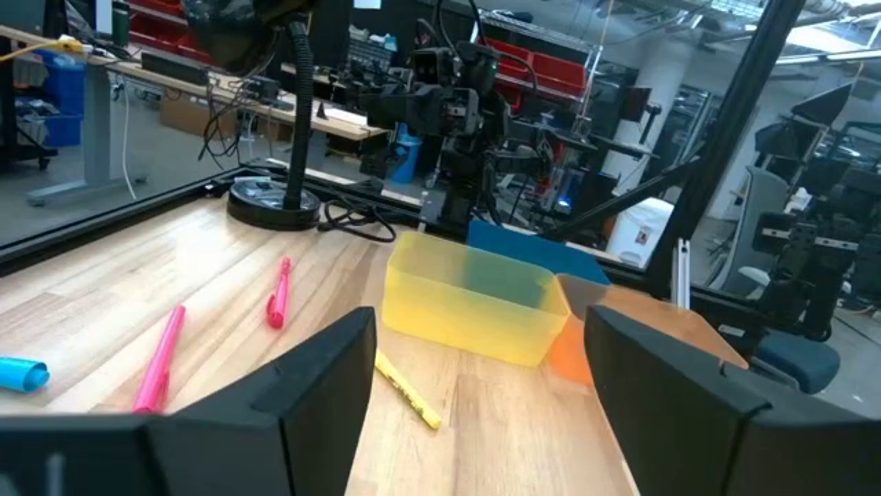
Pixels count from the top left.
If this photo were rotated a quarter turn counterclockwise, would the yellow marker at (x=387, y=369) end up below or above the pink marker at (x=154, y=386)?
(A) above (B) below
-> (A) above
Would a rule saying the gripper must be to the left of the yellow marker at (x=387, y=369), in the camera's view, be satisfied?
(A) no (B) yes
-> (A) no
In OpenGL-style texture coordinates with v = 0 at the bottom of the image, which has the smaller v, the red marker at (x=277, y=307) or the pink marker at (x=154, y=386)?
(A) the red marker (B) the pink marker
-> (B) the pink marker
